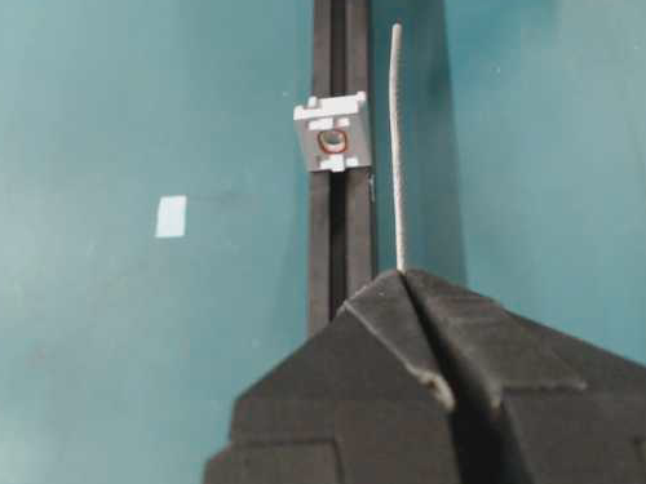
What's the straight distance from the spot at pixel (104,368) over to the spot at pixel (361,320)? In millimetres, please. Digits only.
186

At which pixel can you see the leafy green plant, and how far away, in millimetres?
Not found.

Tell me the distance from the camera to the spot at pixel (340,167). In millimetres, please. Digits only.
262

